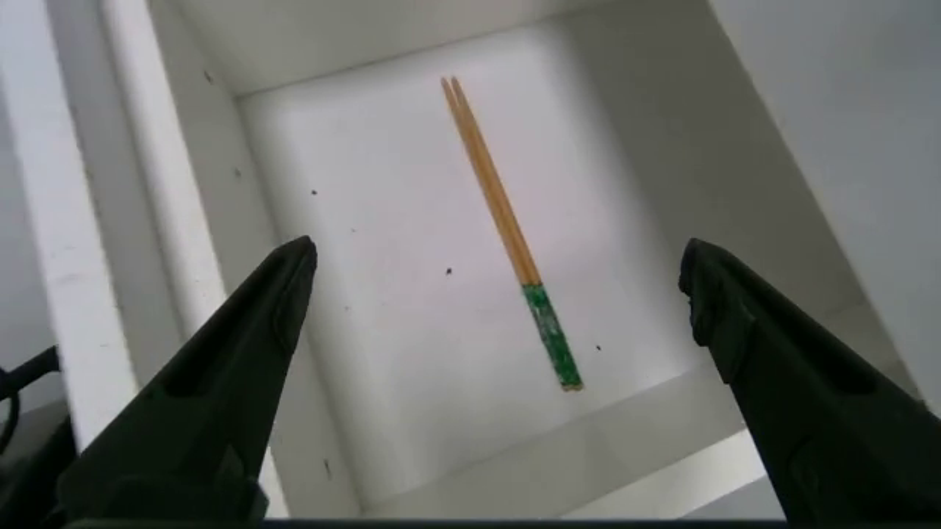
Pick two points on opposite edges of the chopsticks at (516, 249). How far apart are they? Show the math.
Physical size ≈ 24.4 cm
Edges: (447, 78), (574, 390)
Apparent size = √((574 − 447)² + (390 − 78)²) = 337 px
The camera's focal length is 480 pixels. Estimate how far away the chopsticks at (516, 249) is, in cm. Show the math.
Distance = focal length × physical size ÷ apparent size = 480 × 24.4 ÷ 337 = 34.8 cm
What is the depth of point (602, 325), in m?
0.33
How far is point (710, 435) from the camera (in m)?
0.20
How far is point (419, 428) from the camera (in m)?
0.30
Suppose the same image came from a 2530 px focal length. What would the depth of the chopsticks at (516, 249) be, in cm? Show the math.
Distance = focal length × physical size ÷ apparent size = 2530 × 24.4 ÷ 337 = 183.2 cm
